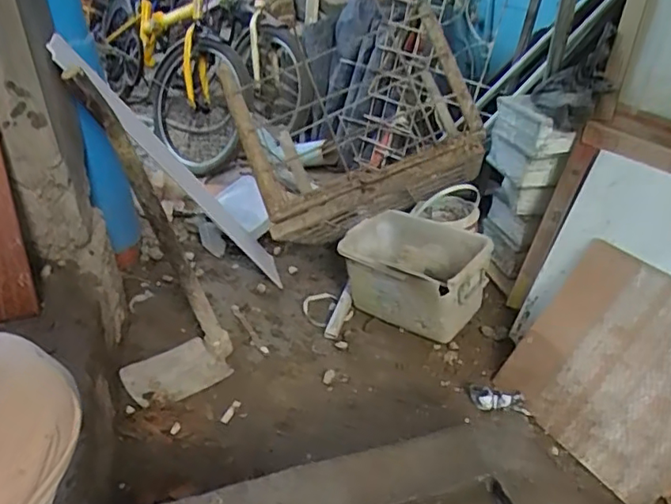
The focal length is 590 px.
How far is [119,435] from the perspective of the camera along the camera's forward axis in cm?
130.8

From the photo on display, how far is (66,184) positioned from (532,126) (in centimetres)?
114.3

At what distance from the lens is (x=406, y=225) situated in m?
1.717

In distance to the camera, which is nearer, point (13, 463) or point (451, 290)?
point (13, 463)

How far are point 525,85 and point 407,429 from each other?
1129mm

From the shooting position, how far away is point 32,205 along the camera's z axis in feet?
4.408

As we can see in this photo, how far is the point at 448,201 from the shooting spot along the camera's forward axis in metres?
1.833

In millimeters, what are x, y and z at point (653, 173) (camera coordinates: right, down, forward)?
(690, -169, 1283)

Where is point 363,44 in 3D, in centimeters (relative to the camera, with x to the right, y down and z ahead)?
(11.6, -85.4, 244.4)

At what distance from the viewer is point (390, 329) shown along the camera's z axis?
161.8cm

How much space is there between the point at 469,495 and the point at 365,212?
38.25 inches

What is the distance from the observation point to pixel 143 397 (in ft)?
4.636

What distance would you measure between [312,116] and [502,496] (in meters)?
1.900

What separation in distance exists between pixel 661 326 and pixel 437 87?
1220 mm

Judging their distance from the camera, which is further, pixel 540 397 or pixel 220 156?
pixel 220 156

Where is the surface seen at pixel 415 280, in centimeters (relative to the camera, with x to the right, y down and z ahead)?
(19.5, 7.1, 145.0)

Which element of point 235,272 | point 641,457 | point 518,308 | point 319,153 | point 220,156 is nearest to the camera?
point 641,457

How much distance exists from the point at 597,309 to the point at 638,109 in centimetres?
45.8

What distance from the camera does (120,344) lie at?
5.104 feet

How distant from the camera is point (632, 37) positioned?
1.179 metres

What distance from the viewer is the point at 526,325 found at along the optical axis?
58.56 inches

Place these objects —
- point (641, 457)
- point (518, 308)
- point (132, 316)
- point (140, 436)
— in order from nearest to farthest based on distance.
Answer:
point (641, 457) → point (140, 436) → point (518, 308) → point (132, 316)

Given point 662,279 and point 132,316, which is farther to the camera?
point 132,316
